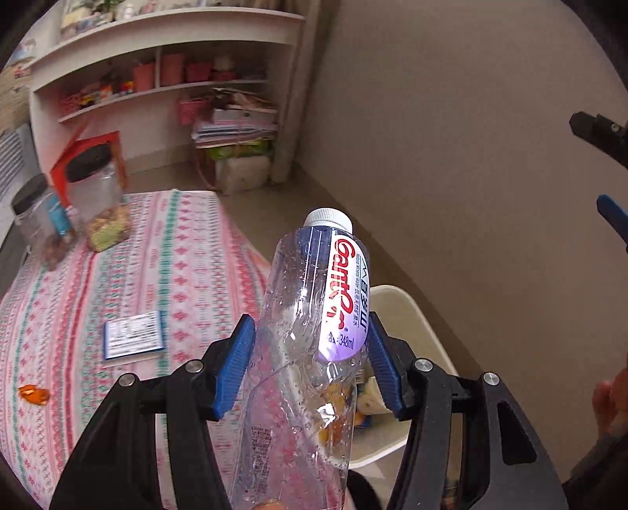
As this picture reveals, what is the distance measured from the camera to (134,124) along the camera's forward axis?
80.1cm

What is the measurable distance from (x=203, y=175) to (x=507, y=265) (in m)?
1.110

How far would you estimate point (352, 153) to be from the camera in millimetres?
748

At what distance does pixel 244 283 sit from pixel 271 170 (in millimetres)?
745

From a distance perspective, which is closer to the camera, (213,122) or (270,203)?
(213,122)

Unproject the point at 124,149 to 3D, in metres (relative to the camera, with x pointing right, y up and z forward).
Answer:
(-0.930, 0.554, 0.852)

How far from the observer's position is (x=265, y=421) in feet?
0.245

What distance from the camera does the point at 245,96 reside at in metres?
0.737

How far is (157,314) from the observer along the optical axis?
0.255 metres

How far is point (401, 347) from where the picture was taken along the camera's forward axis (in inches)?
3.44

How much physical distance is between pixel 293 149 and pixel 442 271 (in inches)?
28.67

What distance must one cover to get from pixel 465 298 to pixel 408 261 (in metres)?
0.206

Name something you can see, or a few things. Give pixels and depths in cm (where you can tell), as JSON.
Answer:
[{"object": "blue-edged card", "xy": [134, 336], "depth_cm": 22.6}, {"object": "small orange scrap", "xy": [33, 394]}]

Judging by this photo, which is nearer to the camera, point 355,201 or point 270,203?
point 355,201

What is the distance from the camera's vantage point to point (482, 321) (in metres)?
0.477

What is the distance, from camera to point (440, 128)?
46.1cm

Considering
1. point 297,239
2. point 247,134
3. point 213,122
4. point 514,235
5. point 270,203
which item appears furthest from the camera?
point 270,203

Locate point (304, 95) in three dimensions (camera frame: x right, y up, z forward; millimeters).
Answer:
(-18, 620, 757)
